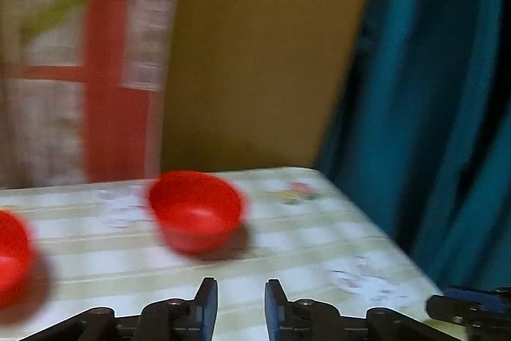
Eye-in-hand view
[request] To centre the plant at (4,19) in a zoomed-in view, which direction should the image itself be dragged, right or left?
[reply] right
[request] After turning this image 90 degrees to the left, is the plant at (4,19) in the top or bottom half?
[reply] bottom
